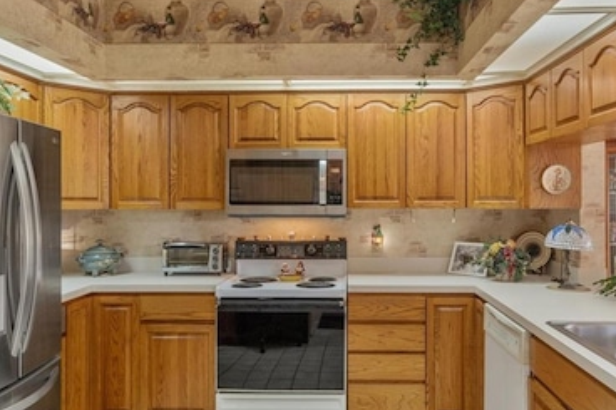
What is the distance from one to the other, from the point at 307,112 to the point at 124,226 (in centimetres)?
154

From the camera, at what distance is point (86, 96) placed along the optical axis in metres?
3.53

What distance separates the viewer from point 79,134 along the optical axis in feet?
11.6

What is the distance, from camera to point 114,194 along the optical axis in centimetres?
359

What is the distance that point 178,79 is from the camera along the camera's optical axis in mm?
3340

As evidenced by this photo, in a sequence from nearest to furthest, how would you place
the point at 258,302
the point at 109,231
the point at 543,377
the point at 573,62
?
the point at 543,377 < the point at 573,62 < the point at 258,302 < the point at 109,231

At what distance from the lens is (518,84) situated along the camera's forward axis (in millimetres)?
3335

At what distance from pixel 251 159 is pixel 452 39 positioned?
1412 millimetres

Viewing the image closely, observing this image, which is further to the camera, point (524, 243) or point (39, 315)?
point (524, 243)

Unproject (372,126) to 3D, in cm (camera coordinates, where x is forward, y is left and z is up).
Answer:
(350, -42, 51)

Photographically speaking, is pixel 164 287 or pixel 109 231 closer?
pixel 164 287

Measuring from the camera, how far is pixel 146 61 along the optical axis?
3319 millimetres

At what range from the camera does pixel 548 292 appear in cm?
280

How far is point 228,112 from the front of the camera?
140 inches

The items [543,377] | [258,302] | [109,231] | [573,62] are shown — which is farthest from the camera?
[109,231]

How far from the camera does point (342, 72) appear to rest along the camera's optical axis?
3.23 meters

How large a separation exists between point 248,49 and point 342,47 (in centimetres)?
56

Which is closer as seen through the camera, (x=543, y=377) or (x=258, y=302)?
(x=543, y=377)

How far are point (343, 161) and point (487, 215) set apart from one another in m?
1.13

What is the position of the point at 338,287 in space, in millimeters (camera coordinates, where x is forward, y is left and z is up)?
(3236, -191, -494)

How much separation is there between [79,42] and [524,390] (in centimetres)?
283

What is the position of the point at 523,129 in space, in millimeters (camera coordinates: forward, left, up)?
(3336, -1350, 470)

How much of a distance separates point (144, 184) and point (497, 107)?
232 centimetres
